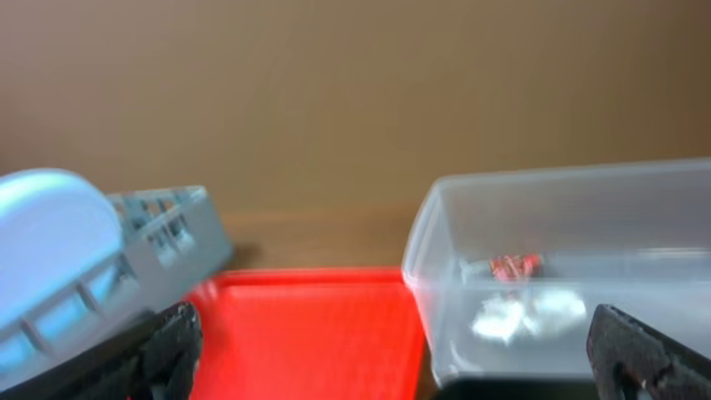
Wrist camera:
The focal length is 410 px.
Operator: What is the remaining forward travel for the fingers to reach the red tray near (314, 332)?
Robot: approx. 22.4cm
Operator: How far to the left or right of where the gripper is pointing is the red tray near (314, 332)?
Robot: left 8.0cm
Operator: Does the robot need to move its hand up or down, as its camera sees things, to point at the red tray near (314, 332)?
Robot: down
